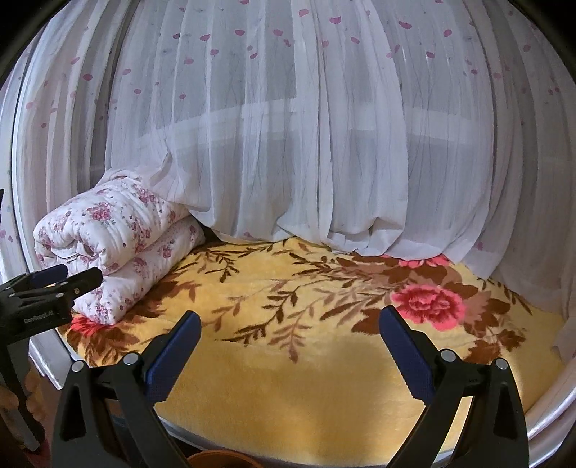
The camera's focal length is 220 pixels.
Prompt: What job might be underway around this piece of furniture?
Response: Someone seems to be making or tidying a bed.

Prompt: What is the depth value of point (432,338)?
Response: The depth is 35.0 cm.

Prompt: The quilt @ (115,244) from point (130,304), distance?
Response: It comes to 15.8 cm.

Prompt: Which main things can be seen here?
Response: Bed, floral sheet, floral bedding, sheer curtains, black gripper

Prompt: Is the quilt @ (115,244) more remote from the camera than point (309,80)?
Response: no

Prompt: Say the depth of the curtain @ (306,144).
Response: Depth: 59.5 cm.

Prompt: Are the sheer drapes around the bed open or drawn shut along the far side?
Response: Drawn shut

